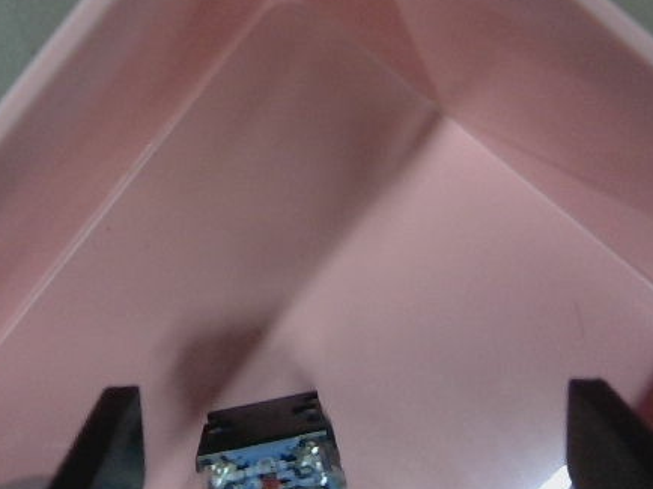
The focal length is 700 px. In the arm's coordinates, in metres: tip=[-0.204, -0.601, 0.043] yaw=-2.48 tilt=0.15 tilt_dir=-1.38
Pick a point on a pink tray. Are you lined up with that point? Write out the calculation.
Pink tray: pixel (340, 145)
Where the gripper would land: (331, 354)
Error right in the picture ~ 0.004 m
Error up in the picture ~ 0.059 m
Picture right, in the arm's axes = (cos(yaw), sin(yaw)) = (cos(-2.48), sin(-2.48)) = (-0.789, -0.614)
Picture up, in the arm's axes = (-sin(yaw), cos(yaw)) = (0.614, -0.789)
Move = error right * picture right + error up * picture up = 0.004 * (-0.789, -0.614) + 0.059 * (0.614, -0.789) = (0.033, -0.049) m
Target = tip + move = (-0.204, -0.601) + (0.033, -0.049) = (-0.171, -0.650) m
Distance to move = sqrt(0.033**2 + (-0.049)**2) = 0.059 m
Lined up (within 0.02 m)? 0.059 >= 0.02, so no
